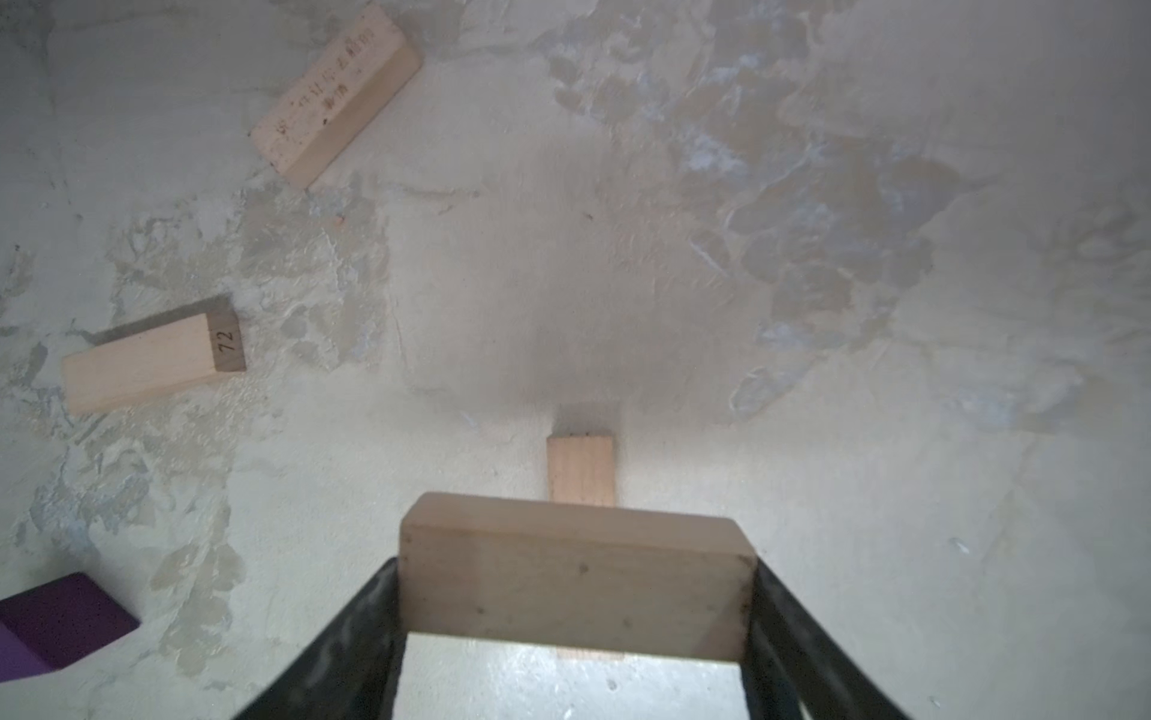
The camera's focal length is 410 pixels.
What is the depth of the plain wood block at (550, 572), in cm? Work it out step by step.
Physical span: about 7.3 cm
Edge pixels: (399, 559), (750, 591)
Apparent span = sqrt((750 - 399)^2 + (591 - 559)^2) = 352 px
Distance = focal length * physical span / apparent span = 410 * 7.3 / 352 = 8.5 cm
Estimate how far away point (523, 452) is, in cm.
16.7
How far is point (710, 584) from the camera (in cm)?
8.2
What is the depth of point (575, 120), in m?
0.17
